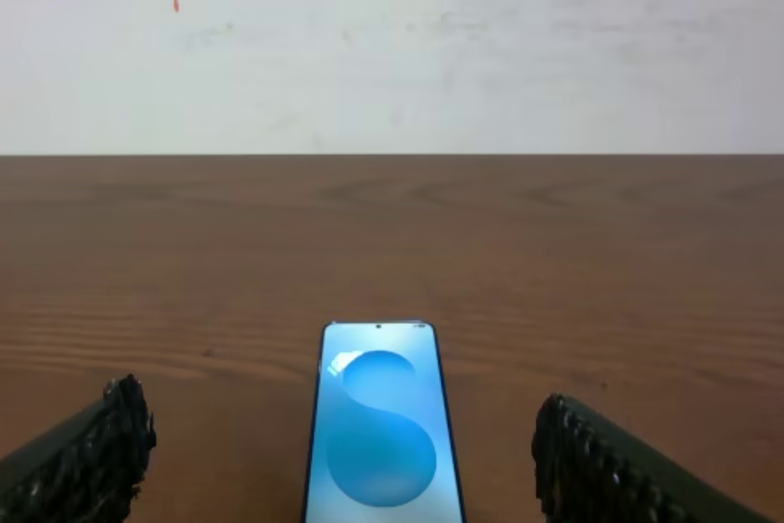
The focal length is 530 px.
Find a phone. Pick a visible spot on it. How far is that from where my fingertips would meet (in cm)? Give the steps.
Where the fingertips would meet: at (336, 423), depth ≈ 9.5 cm
Phone: at (382, 477), depth ≈ 25.8 cm
Ahead = object depth − fingertip depth = 25.8 − 9.5 = 16.3 cm
Right of the fingertips ≈ 2.1 cm
Down from the fingertips ≈ 8.4 cm
Straight-line distance = √(ahead² + right² + down²) = √(16.3² + 2.1² + 8.4²) = 18.5 cm
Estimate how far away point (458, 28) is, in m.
0.54
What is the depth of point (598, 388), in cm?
31.3
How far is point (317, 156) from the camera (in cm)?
61.7
